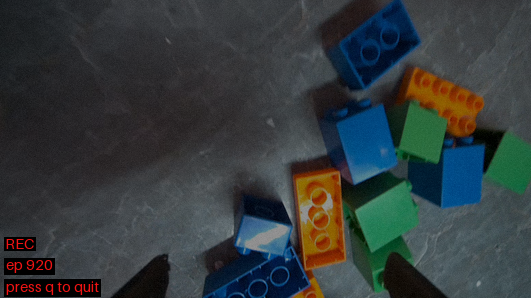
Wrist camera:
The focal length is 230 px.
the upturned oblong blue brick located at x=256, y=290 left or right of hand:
left
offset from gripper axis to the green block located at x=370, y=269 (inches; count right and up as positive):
[2.6, -2.4]
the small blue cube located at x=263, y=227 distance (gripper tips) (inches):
1.7
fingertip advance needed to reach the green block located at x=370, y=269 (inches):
1.6
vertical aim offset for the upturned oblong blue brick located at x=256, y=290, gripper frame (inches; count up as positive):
-2.7
